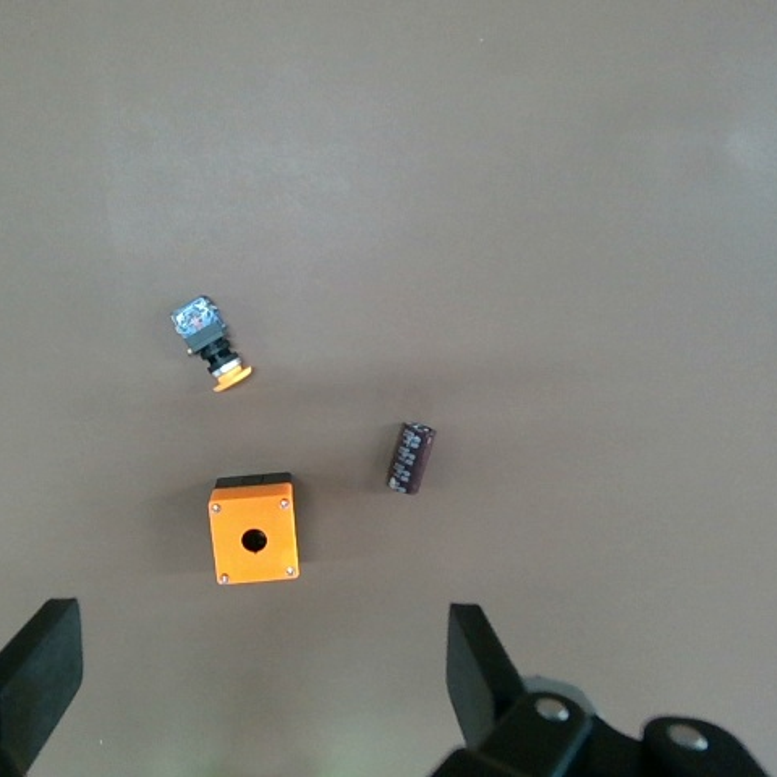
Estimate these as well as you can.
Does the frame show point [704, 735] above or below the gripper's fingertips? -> Point [704, 735] appears below the gripper's fingertips in the frame.
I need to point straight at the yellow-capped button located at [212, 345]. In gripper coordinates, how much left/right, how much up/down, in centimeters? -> To line the gripper up with the yellow-capped button located at [212, 345] in its own frame, it should move 7.1 centimeters left and 5.5 centimeters up.
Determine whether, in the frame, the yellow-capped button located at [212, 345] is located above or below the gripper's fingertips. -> In the frame, the yellow-capped button located at [212, 345] is above the gripper's fingertips.
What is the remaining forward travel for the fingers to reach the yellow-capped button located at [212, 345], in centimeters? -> The yellow-capped button located at [212, 345]: 38.7 centimeters.
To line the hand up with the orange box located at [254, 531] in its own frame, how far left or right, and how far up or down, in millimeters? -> Aligning the claw with the orange box located at [254, 531] in the gripper's frame takes 36 millimeters left and 109 millimeters down.
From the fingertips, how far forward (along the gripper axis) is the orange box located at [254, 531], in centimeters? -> The orange box located at [254, 531] is 37.9 centimeters ahead.
